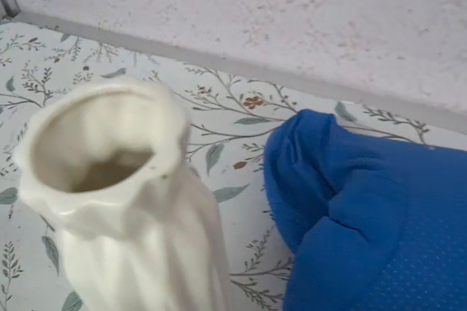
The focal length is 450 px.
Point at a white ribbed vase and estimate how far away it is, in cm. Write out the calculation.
Position in the image: (109, 123)
Endpoints: (76, 291), (217, 207)
Size in the image = √((217 - 76)² + (291 - 207)²) = 164 px
Real size ≈ 5.4 cm
Distance from the camera = focal length × real size / size in the image = 450 × 5.4 / 164 = 14.8 cm
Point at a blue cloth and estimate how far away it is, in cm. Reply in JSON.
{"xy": [423, 233], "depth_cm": 24.9}
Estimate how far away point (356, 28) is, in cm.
37.6
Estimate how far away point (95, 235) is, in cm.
12.9
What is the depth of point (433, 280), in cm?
24.2
